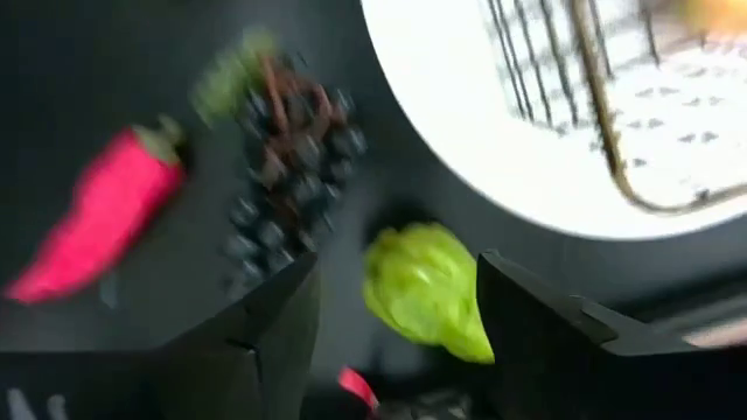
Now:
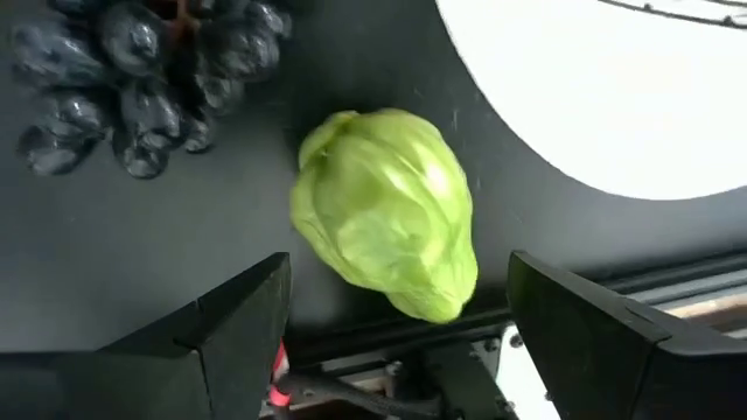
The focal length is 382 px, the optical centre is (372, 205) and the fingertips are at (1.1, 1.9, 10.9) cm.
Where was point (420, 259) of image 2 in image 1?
[446, 319]
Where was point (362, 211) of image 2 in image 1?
[401, 295]
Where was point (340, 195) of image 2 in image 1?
[387, 287]
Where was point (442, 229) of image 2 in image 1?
[456, 296]
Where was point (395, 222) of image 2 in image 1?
[423, 299]
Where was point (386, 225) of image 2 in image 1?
[418, 301]
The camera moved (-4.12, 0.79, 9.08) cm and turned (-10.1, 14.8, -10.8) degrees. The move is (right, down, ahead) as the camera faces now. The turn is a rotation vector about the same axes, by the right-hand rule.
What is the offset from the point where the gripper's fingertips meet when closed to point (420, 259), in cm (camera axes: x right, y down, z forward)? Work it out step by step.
In image 1: (446, 319)
Lens distortion: small
With the camera's turn undone = (446, 319) rotated by (10.1, -14.8, 10.8) degrees = (330, 250)
Parallax in x = 330 − 420 = -90 px
Pixels from centre = 330 − 372 = -42 px
Depth = (focal length × move right − pixels from centre × move ahead) ÷ parallax = (382 × (-4.12) − (-42) × 9.08) ÷ (-90) = (-1573.84 − (-381.36)) ÷ (-90) = -1192.48 ÷ (-90) = 13.2 cm
Right of the camera = (x − centre x) × depth ÷ focal length = (420 − 372) × 13.2 ÷ 382 = 1.7 cm
Down from the camera = (y − centre y) × depth ÷ focal length = (259 − 205) × 13.2 ÷ 382 = 1.9 cm
From the fingertips = (right, down, depth) − fingertips = (1.7, 1.9, 13.2) − (1.1, 1.9, 10.9) = (0.6, 0.0, 2.3) cm
Between the fingers? no
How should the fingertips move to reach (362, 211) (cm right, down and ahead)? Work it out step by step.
In image 1: (401, 295)
Lens distortion: small
With the camera's turn undone = (401, 295) rotated by (10.1, -14.8, 10.8) degrees = (291, 222)
Parallax in x = 291 − 362 = -71 px
Pixels from centre = 291 − 372 = -81 px
Depth = (focal length × move right − pixels from centre × move ahead) ÷ parallax = (382 × (-4.12) − (-81) × 9.08) ÷ (-71) = (-1573.84 − (-735.48)) ÷ (-71) = -838.36 ÷ (-71) = 11.8 cm
Right of the camera = (x − centre x) × depth ÷ focal length = (362 − 372) × 11.8 ÷ 382 = -0.3 cm
Down from the camera = (y − centre y) × depth ÷ focal length = (211 − 205) × 11.8 ÷ 382 = 0.2 cm
From the fingertips = (right, down, depth) − fingertips = (-0.3, 0.2, 11.8) − (1.1, 1.9, 10.9) = (-1.4, -1.7, 0.9) cm
Between the fingers? maybe
